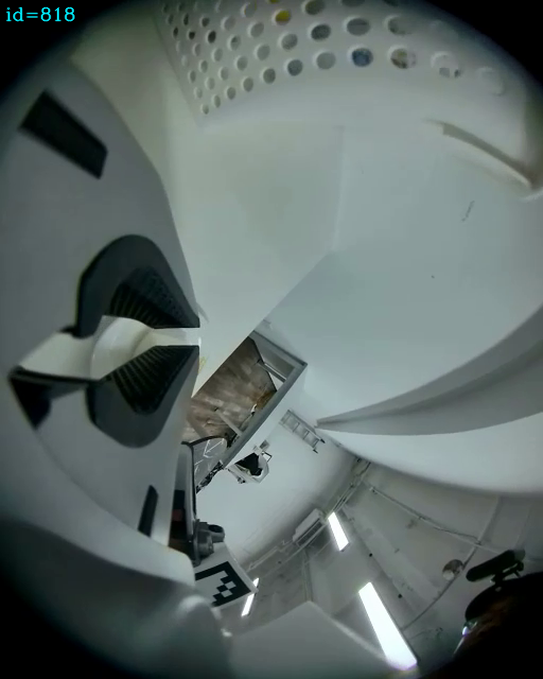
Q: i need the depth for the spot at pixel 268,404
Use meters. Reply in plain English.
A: Approximately 1.136 m.
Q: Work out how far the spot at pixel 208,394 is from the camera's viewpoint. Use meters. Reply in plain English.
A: Close to 1.674 m.
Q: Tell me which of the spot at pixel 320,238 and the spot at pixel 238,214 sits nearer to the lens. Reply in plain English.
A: The closer one is the spot at pixel 238,214.
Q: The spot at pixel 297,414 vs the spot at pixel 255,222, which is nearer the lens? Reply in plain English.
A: The spot at pixel 255,222 is nearer.
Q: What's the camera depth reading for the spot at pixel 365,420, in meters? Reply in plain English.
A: Close to 1.296 m.
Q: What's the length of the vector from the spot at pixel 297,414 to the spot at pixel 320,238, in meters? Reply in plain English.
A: Around 4.730 m.
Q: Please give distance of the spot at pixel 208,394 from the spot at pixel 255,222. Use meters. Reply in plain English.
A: Best guess: 1.836 m.
